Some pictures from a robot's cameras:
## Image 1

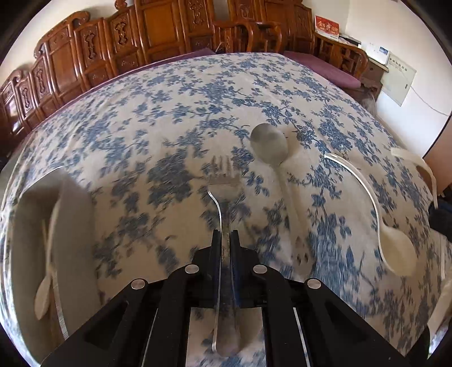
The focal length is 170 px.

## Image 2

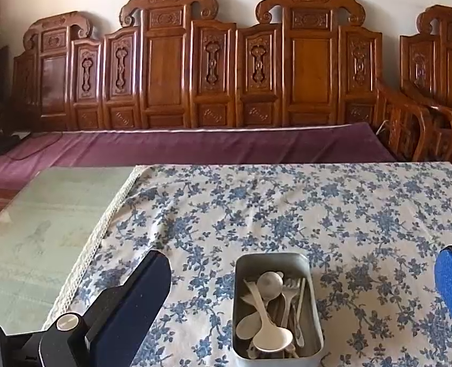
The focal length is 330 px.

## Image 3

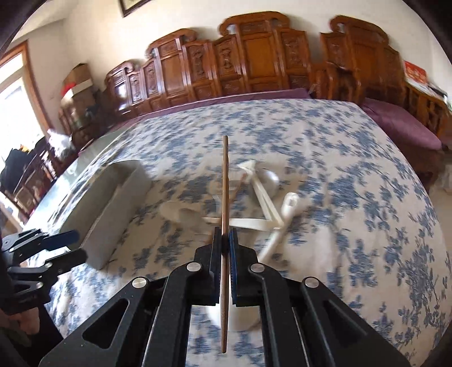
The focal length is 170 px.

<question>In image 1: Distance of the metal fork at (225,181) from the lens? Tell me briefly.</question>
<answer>The metal fork at (225,181) sits about 16.7 cm away.</answer>
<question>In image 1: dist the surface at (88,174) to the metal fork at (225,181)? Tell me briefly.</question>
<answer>Best guess: 18.6 cm.</answer>
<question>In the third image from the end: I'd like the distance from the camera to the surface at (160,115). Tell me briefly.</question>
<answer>Looks like 23.5 cm.</answer>
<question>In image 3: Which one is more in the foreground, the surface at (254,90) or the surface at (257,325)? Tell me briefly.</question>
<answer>The surface at (257,325) is in front.</answer>
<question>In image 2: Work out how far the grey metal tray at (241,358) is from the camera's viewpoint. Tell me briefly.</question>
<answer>It's roughly 38.8 cm from the lens.</answer>
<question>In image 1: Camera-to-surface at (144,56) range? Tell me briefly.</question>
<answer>The camera is 74.8 cm from the surface at (144,56).</answer>
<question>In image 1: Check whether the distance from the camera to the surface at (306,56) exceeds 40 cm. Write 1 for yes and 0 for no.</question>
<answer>1</answer>
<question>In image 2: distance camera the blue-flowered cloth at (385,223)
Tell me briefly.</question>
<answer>It's 67.2 cm away.</answer>
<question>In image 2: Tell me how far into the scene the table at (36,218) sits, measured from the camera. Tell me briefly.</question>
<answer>Approximately 79.3 cm.</answer>
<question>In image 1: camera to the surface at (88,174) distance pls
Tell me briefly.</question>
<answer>Around 18.0 cm.</answer>
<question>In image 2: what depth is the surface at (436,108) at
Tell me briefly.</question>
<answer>Maybe 100.2 cm.</answer>
